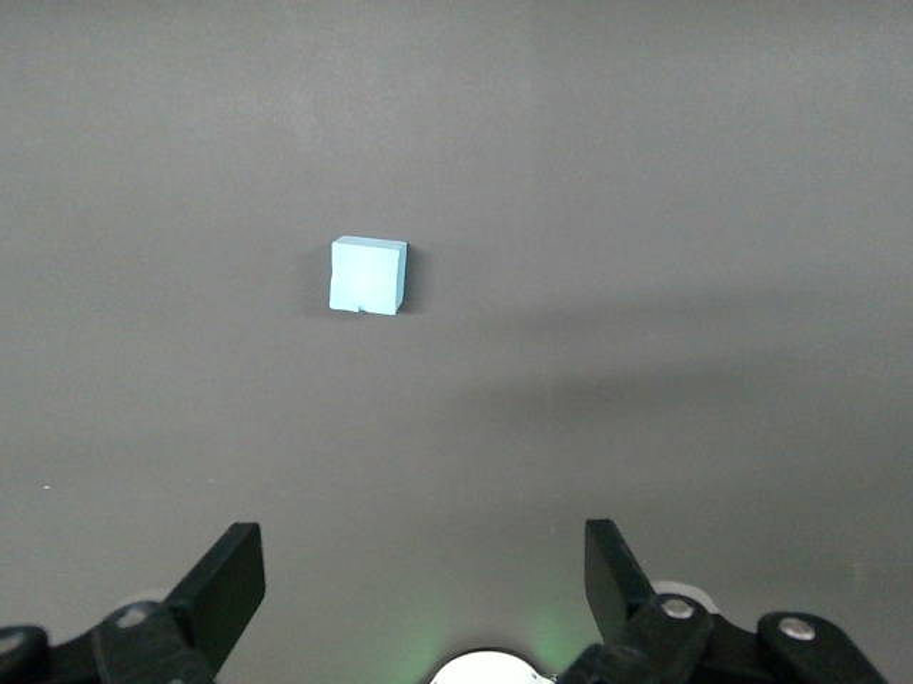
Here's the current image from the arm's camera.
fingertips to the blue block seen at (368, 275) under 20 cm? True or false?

false

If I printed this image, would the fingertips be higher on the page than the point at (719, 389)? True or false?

false

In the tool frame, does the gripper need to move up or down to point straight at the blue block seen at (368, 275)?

up

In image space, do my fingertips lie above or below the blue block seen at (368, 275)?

below

